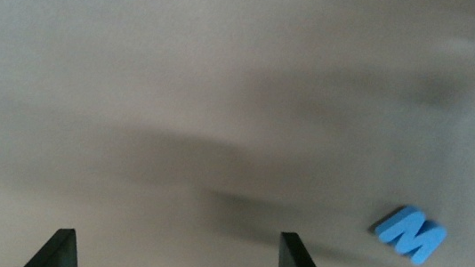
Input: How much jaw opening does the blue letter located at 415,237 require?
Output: about 3.7cm
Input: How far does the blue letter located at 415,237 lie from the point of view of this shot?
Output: about 23.0cm
